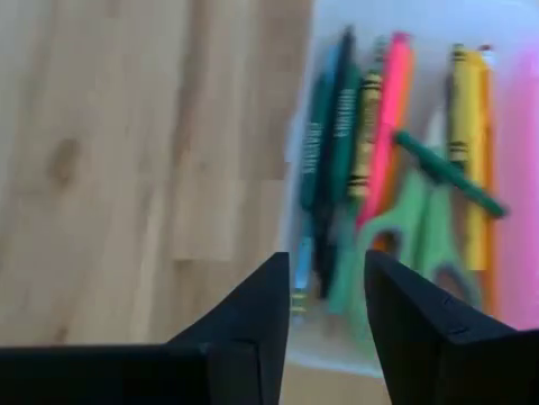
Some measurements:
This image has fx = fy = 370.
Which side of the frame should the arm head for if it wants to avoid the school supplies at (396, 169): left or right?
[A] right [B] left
B
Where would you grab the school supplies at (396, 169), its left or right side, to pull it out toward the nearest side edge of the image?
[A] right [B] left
A
